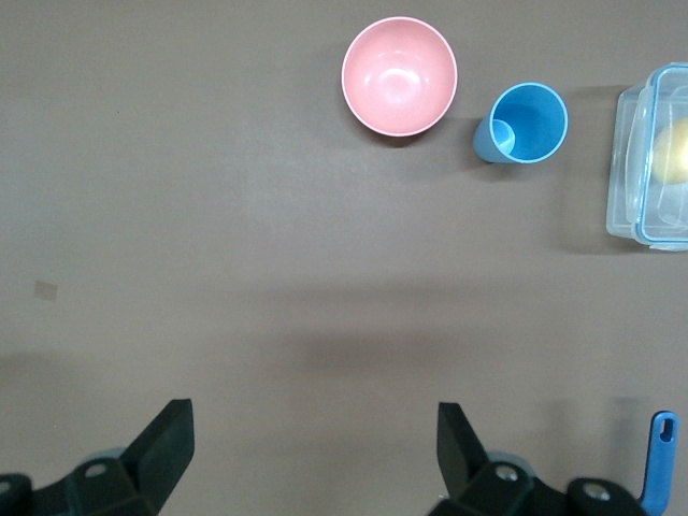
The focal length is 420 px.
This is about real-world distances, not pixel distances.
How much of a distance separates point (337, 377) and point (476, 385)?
19.4 cm

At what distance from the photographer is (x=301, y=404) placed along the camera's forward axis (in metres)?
0.578

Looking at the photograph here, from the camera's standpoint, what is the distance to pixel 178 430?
137 mm

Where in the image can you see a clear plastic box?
(650,173)

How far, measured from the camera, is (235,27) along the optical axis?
529 millimetres

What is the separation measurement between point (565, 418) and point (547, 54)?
492 millimetres

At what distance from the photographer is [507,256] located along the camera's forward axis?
0.556m

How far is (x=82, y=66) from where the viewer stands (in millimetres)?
534

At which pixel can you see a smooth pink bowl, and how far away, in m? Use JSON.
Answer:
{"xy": [398, 75], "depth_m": 0.518}

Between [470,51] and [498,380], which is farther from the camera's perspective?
[498,380]

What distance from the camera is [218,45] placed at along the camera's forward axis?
20.90 inches

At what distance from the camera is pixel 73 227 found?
555mm

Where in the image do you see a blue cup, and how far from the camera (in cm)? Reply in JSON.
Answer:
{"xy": [527, 123], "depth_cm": 49.6}

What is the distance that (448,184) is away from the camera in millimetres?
547

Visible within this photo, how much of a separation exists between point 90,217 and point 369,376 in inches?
17.08

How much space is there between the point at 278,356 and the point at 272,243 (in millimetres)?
155

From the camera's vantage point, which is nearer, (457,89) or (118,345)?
(457,89)

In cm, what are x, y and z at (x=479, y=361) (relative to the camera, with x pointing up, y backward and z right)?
(-14.0, -57.0, 18.3)

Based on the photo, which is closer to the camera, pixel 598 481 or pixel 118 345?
pixel 598 481

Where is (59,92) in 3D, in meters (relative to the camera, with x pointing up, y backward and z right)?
(0.218, -0.538, -0.375)
